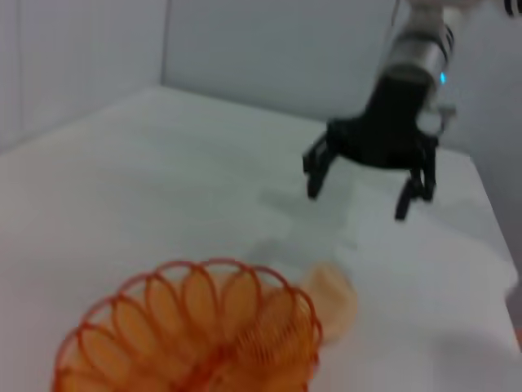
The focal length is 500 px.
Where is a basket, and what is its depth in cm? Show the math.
Location: (196, 335)
Edges: (78, 325), (320, 325)
Apparent span = 320 - 78 = 242 px
True span ≈ 15.7 cm
Depth = focal length * true span / apparent span = 500 * 15.7 / 242 = 32.4 cm
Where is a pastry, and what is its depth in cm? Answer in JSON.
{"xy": [330, 295], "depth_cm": 42.4}
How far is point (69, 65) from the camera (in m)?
0.663
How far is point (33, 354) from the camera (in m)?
0.328
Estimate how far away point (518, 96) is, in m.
0.828
